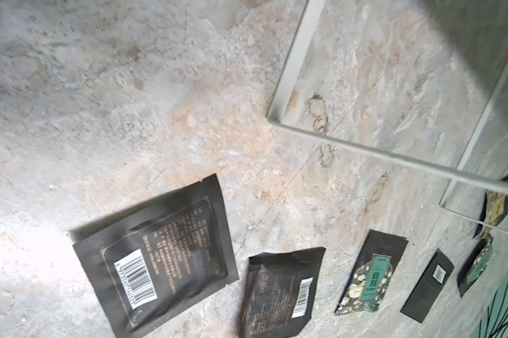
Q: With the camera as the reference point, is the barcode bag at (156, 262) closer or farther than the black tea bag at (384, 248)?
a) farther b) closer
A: b
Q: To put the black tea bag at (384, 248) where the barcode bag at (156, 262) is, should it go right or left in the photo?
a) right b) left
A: b
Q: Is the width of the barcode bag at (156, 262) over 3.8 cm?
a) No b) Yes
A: b
